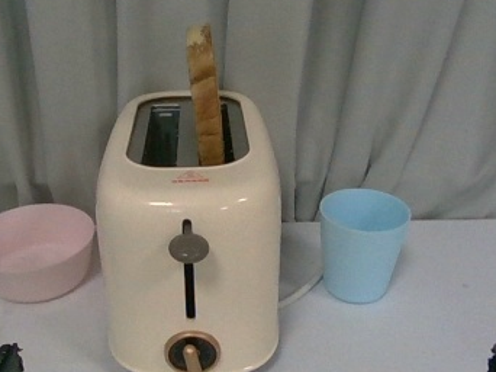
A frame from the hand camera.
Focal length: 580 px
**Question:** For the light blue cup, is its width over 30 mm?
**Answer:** yes

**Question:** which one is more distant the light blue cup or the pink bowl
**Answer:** pink bowl

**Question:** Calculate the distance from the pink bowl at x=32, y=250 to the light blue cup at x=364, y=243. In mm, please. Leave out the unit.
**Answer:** 331

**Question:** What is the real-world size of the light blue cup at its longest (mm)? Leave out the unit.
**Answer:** 104

